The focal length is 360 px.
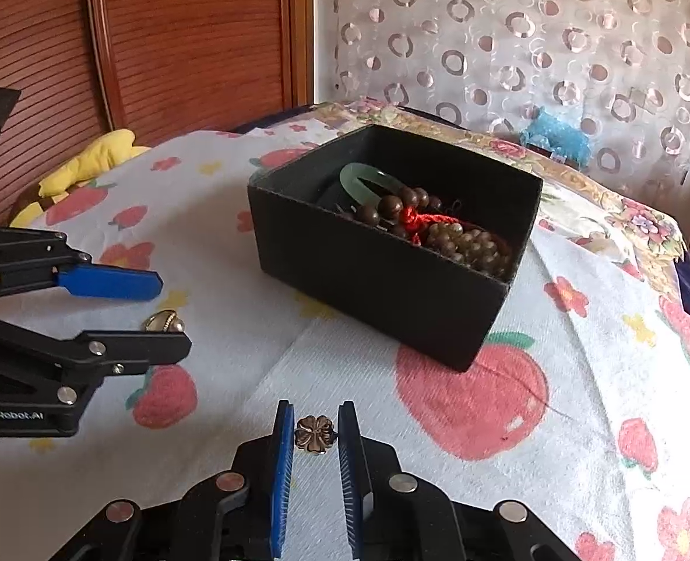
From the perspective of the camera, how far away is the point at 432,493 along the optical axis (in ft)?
0.232

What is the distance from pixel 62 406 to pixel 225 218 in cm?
18.9

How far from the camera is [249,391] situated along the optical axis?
0.486ft

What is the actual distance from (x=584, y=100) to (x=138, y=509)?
7.005 ft

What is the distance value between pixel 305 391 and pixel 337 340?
0.031 m

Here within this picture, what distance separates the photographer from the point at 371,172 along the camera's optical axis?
25.2 cm

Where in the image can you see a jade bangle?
[368, 180]

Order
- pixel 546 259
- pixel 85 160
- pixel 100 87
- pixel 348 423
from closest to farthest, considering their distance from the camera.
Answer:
pixel 348 423 → pixel 546 259 → pixel 85 160 → pixel 100 87

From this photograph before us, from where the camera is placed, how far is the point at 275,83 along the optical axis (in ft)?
3.822

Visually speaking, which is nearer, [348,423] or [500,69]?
[348,423]

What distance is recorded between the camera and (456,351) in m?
0.152

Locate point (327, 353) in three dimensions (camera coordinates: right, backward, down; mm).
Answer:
(-8, -165, 34)

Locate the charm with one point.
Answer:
(315,434)

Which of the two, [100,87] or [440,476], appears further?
[100,87]

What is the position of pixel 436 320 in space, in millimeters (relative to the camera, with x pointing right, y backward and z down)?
(39, -148, 16)

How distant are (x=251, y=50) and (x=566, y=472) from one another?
1.288 metres

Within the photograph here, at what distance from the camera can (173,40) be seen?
738 mm

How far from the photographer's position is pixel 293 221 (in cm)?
16.4

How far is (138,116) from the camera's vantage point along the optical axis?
0.761m
